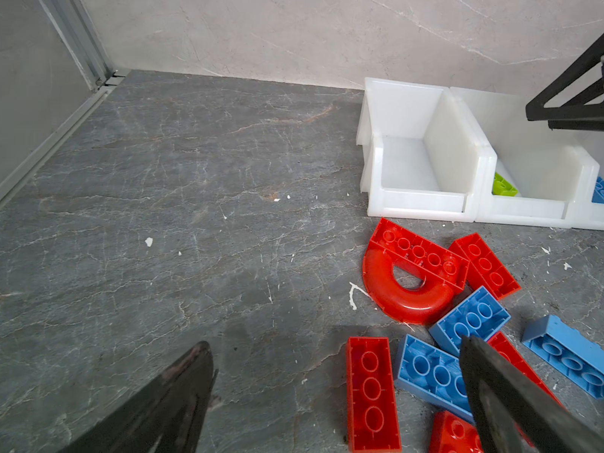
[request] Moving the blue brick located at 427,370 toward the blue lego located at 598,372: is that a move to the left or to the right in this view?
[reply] right
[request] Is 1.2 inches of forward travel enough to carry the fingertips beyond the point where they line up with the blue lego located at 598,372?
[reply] No
